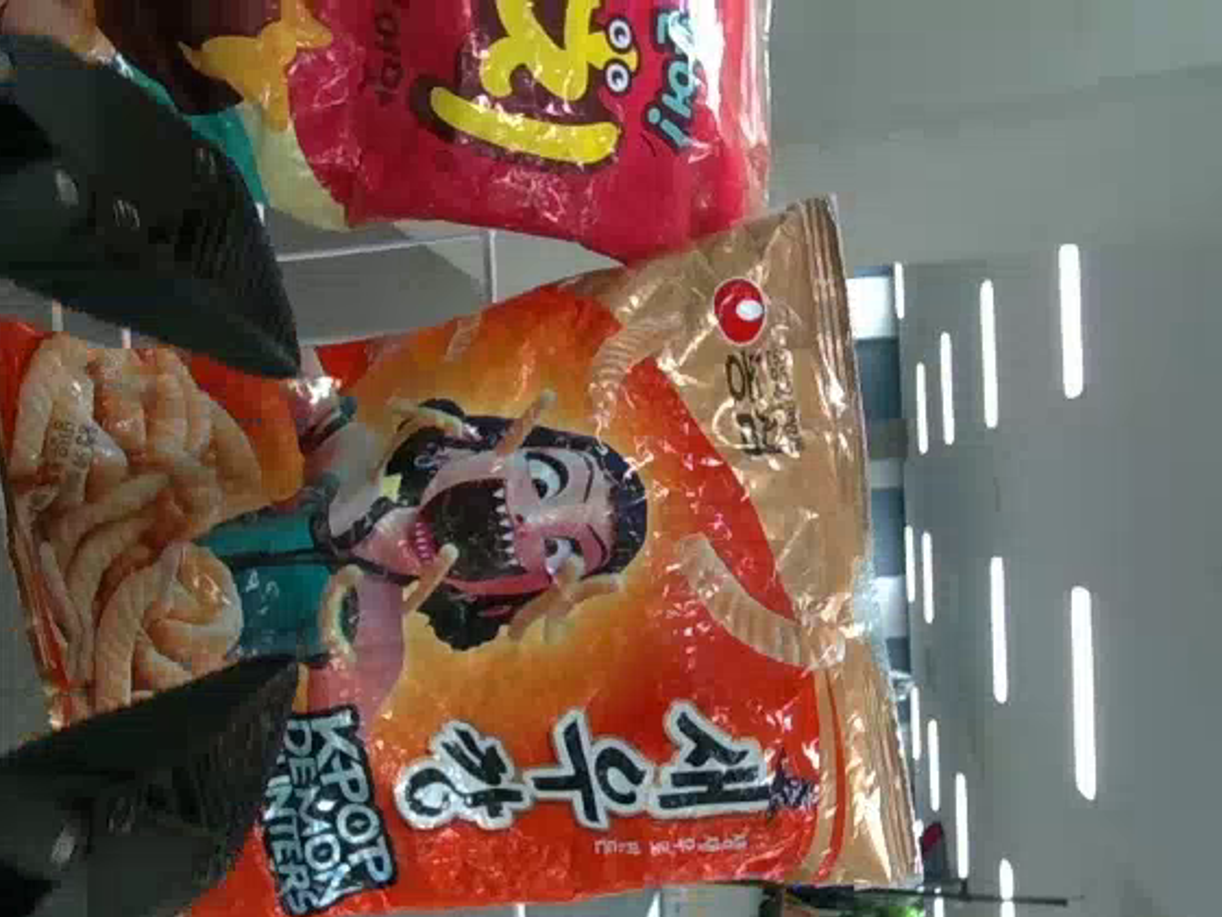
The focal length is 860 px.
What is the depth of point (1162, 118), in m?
1.218
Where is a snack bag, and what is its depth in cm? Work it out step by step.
Location: (558, 567)
Edges: (97, 636), (866, 541)
Size in pixels = √((866 − 97)² + (636 − 541)²) = 775 px
True size ≈ 18.0 cm
Depth = focal length × true size ÷ size in pixels = 860 × 18.0 ÷ 775 = 20.0 cm
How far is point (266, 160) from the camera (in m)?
0.192
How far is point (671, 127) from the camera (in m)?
0.201
